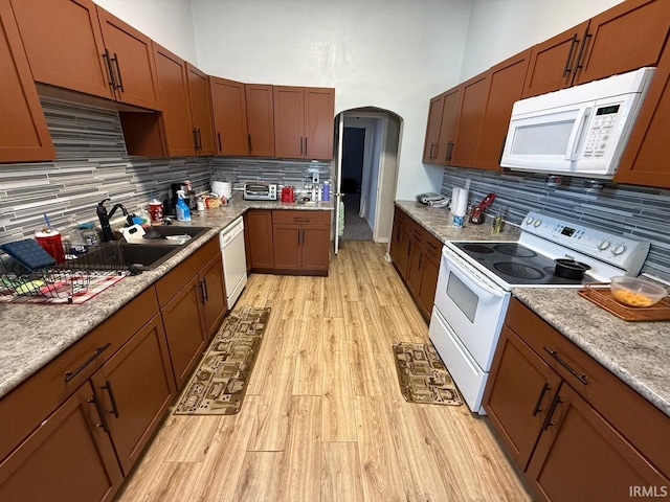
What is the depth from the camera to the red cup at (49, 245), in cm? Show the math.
Edges: (37, 232), (64, 262)
Real span across the view: about 20.7 cm
Span in the image = sqrt((64 - 37)^2 + (262 - 232)^2) = 40 px
Focal length: about 280 px
Distance from the camera = focal length * real span / span in the image = 280 * 20.7 / 40 = 144.9 cm
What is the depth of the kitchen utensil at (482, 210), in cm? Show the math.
Edges: (490, 192), (474, 223)
Real span across the view: about 32.5 cm
Span in the image = sqrt((490 - 474)^2 + (223 - 192)^2) = 35 px
Distance from the camera = focal length * real span / span in the image = 280 * 32.5 / 35 = 260.0 cm
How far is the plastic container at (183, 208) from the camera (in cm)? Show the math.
Edges: (181, 190), (184, 222)
Real span across the view: about 27.3 cm
Span in the image = sqrt((184 - 181)^2 + (222 - 190)^2) = 32 px
Distance from the camera = focal length * real span / span in the image = 280 * 27.3 / 32 = 238.9 cm
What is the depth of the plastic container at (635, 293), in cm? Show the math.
Edges: (609, 289), (667, 293)
Real span across the view: about 24.2 cm
Span in the image = sqrt((667 - 609)^2 + (293 - 289)^2) = 58 px
Distance from the camera = focal length * real span / span in the image = 280 * 24.2 / 58 = 116.8 cm
